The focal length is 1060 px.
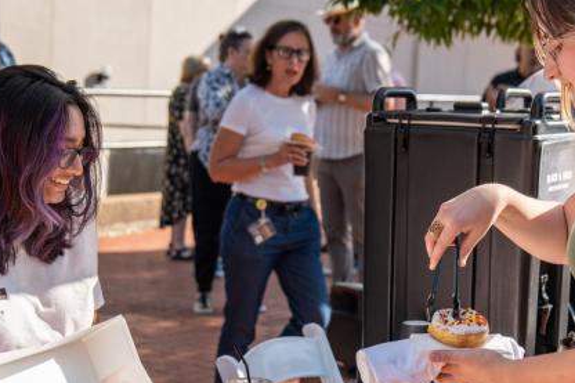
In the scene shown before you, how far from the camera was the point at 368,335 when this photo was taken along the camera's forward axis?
2.82m

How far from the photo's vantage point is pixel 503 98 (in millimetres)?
2924

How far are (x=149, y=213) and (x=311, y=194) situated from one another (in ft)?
22.1

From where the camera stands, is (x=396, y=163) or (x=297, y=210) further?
(x=297, y=210)

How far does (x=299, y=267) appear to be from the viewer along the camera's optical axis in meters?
4.59

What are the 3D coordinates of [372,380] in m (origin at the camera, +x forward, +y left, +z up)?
(1.74, -0.14, -0.32)

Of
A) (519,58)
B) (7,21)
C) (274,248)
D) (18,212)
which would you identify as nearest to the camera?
(18,212)

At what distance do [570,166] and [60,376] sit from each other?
5.01ft

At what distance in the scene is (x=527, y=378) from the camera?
63.7 inches

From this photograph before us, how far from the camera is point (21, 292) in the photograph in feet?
8.17

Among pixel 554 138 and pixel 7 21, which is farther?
pixel 7 21

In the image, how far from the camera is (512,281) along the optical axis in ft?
8.41

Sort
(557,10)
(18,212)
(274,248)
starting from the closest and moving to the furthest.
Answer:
(557,10)
(18,212)
(274,248)

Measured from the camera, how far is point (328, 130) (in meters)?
7.08

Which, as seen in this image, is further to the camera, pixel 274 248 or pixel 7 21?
pixel 7 21

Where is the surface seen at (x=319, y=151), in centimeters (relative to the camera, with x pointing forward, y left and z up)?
(698, -21, 26)

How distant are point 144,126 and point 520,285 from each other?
9391 millimetres

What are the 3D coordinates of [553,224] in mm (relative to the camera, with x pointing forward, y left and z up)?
(2115, -539, -67)

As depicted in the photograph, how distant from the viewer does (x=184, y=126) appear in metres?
8.59

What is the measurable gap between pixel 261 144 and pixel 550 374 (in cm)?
320

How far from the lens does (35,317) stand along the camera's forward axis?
2.50 meters

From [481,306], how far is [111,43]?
935 cm

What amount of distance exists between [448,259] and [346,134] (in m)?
4.37
